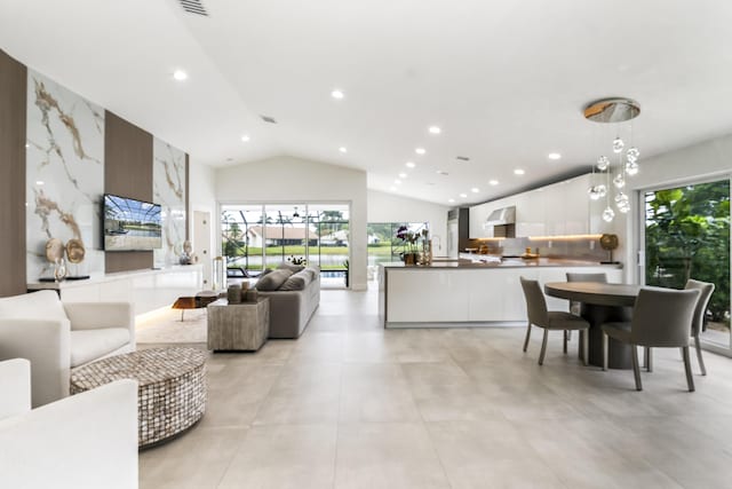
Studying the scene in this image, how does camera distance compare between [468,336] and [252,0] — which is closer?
[252,0]

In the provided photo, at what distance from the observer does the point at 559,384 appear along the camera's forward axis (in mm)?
3150

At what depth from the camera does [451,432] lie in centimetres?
236

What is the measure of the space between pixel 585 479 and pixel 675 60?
287 cm

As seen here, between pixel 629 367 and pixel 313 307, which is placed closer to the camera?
pixel 629 367

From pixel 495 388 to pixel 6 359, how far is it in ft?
11.3

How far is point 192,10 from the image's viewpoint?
3.37m

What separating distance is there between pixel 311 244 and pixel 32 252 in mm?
6036

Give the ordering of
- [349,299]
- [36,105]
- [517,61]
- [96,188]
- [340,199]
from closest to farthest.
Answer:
[517,61], [36,105], [96,188], [349,299], [340,199]

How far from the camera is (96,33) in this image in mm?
3664

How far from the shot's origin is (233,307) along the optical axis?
4.05 m

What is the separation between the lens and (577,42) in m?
2.74

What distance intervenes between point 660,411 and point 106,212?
6452mm

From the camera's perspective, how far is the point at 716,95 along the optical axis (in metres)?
3.11

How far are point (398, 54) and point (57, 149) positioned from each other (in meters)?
4.15

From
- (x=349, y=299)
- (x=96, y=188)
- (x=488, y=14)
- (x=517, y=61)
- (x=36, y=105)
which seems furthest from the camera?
(x=349, y=299)

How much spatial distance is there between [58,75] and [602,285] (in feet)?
21.0

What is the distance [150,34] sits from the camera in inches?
151

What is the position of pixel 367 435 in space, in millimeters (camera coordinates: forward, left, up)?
(2322, -11, -1179)

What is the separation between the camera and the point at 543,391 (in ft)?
9.85

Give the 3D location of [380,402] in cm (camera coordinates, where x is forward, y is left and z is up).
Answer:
(280, -11, -118)

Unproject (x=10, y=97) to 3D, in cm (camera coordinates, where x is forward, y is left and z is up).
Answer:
(377, 356, 147)

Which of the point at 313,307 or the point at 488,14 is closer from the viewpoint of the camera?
the point at 488,14
